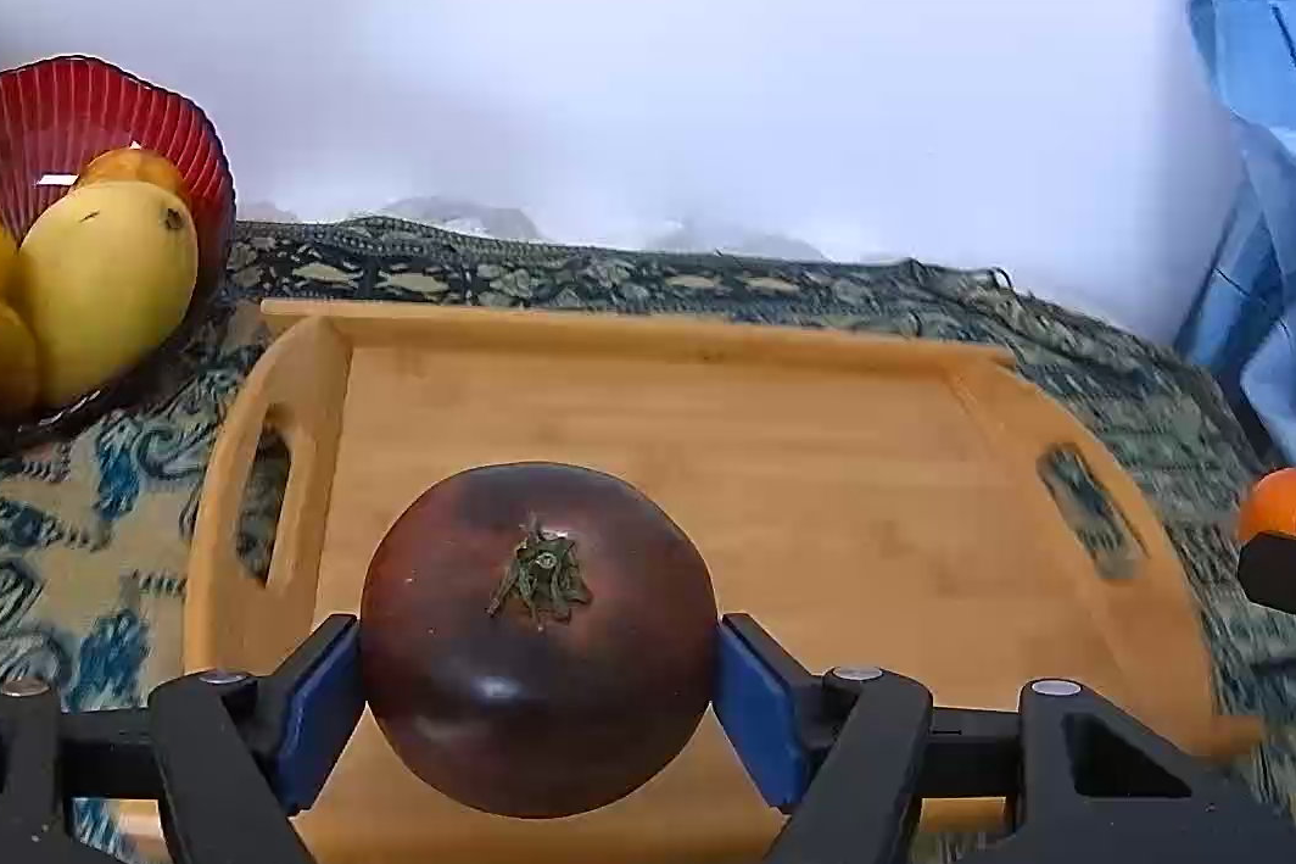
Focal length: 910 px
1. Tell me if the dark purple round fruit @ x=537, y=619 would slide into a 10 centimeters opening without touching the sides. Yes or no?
yes
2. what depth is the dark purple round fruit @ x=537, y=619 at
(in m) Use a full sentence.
The distance from the camera to the dark purple round fruit @ x=537, y=619 is 0.132 meters.
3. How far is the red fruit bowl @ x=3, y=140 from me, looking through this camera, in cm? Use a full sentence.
From the lens, the red fruit bowl @ x=3, y=140 is about 40.3 centimeters away.
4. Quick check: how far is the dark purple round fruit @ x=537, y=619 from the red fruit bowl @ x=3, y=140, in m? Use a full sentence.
A string stretched from the dark purple round fruit @ x=537, y=619 to the red fruit bowl @ x=3, y=140 would measure 0.429 meters.
